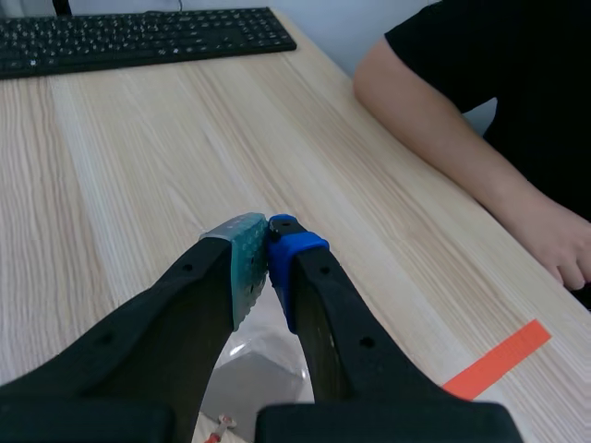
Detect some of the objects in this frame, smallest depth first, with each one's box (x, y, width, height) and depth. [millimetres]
- red tape strip: [443, 320, 108, 81]; 300 mm
- black keyboard: [0, 8, 296, 70]; 450 mm

